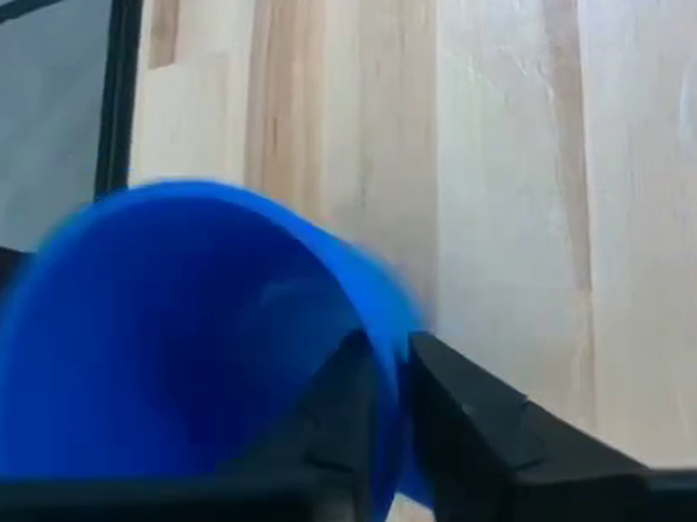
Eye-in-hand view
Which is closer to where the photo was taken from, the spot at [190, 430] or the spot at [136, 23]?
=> The spot at [190, 430].
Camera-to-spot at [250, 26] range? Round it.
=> Around 9 inches.
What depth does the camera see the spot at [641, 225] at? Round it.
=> Around 6 inches.
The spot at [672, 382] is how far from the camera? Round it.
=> Around 6 inches.
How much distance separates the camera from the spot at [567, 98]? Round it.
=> Around 7 inches.
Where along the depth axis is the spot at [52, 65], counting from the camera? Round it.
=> Around 60 inches.
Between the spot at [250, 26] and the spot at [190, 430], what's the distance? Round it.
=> Around 6 inches.
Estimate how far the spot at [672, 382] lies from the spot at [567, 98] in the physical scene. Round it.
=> Around 3 inches.
